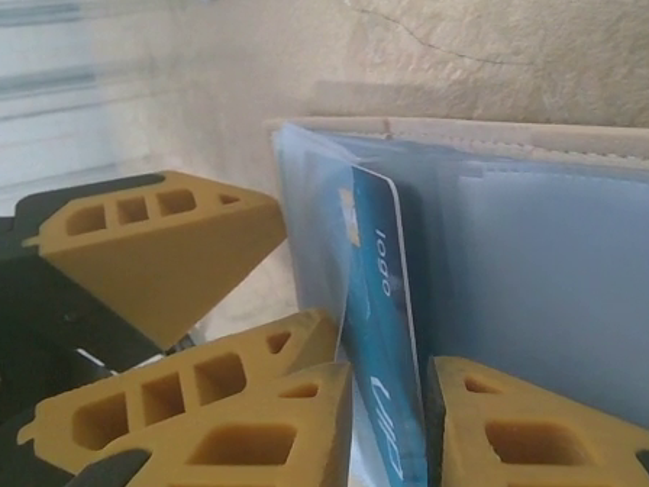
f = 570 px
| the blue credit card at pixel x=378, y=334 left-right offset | left: 3 millimetres |
